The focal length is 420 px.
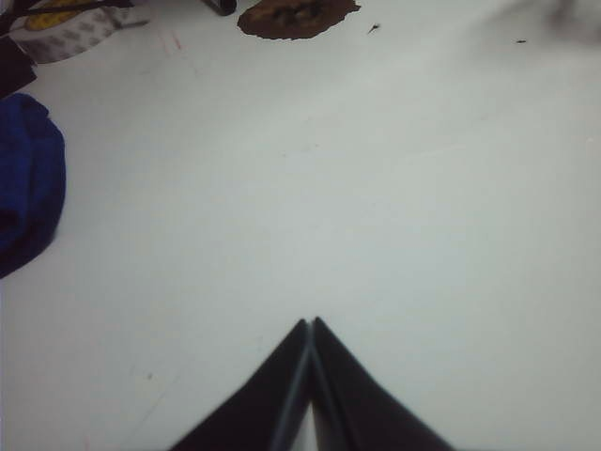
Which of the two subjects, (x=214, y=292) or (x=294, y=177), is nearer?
(x=214, y=292)

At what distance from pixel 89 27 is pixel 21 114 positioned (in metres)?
0.144

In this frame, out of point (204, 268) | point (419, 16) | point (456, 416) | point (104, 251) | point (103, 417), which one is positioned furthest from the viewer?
point (419, 16)

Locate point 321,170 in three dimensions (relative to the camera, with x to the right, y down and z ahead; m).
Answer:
(0.007, -0.031, 0.235)

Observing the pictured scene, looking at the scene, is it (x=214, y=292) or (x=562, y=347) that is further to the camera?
(x=214, y=292)

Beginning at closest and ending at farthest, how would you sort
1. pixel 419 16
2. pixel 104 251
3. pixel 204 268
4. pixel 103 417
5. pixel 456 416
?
pixel 456 416 → pixel 103 417 → pixel 204 268 → pixel 104 251 → pixel 419 16

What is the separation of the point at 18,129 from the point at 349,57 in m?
0.236

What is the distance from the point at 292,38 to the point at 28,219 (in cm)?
21.8

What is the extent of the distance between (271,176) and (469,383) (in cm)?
14.6

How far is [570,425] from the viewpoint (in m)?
0.141

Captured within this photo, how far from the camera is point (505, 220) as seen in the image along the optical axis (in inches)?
7.42

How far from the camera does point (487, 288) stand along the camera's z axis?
17.3 cm

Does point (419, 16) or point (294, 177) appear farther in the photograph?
point (419, 16)

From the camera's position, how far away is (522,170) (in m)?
0.201

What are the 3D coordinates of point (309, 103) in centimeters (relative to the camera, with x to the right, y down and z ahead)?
(0.0, -7.9, 27.1)

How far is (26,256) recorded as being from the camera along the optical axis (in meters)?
0.254

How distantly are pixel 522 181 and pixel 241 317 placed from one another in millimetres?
143

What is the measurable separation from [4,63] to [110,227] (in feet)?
0.902

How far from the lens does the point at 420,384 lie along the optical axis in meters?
0.160

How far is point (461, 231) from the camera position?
19.1 cm

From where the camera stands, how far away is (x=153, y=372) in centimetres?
19.2

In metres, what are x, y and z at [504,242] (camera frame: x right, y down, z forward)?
(0.083, 0.007, 0.182)

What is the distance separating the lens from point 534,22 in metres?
0.260
